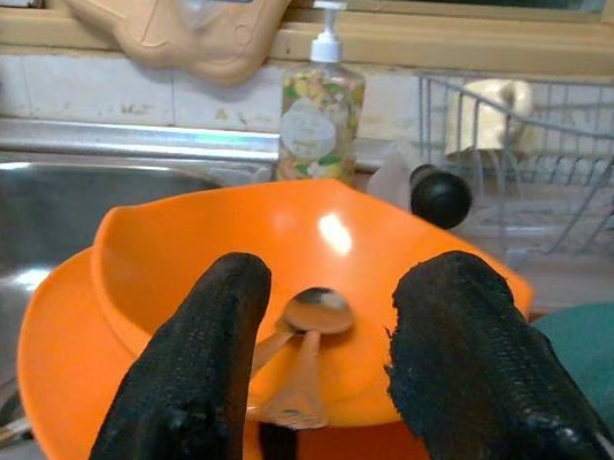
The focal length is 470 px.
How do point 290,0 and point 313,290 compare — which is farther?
point 290,0

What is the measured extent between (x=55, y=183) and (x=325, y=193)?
1.199ft

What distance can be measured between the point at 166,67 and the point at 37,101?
179 millimetres

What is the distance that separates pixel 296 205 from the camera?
305 mm

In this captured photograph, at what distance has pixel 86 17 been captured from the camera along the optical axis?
534mm

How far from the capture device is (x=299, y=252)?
29.7cm

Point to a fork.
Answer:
[296, 389]

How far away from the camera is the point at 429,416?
79 mm

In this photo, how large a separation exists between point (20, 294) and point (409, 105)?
505 millimetres

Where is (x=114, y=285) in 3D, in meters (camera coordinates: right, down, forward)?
(-0.082, 0.024, 0.196)

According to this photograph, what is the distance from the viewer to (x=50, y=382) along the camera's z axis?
198mm

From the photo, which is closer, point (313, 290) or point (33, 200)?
point (313, 290)

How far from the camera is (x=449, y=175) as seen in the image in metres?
0.35

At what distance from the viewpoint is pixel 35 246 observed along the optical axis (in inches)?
21.01

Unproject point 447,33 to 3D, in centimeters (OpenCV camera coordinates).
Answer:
(16.4, -22.9, 53.9)

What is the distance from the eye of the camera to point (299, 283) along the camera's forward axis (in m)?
0.29

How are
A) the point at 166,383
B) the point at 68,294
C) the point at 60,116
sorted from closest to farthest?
the point at 166,383 < the point at 68,294 < the point at 60,116

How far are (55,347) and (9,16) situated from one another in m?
0.52
